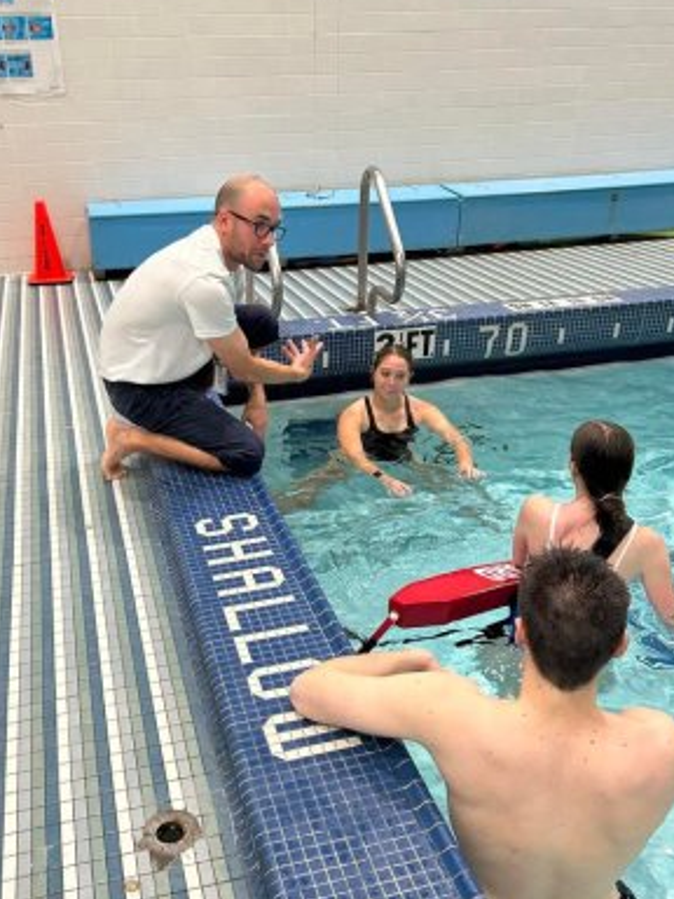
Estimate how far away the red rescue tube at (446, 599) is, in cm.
229.3
